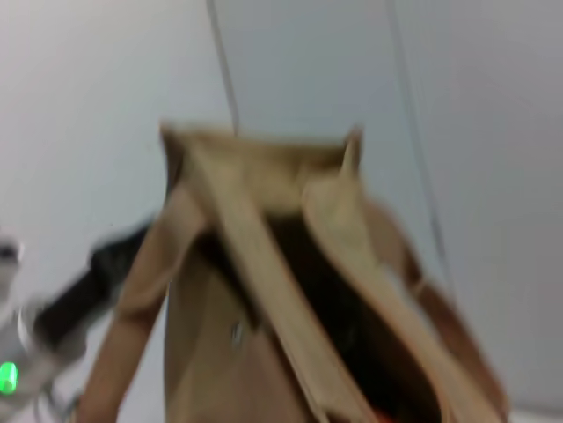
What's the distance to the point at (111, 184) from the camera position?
around 0.810 m
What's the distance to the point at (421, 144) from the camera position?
around 0.608 m
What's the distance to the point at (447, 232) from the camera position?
around 0.601 m
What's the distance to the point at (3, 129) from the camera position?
around 0.742 m
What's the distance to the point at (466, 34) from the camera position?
around 0.545 m
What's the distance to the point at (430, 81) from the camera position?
around 0.585 m
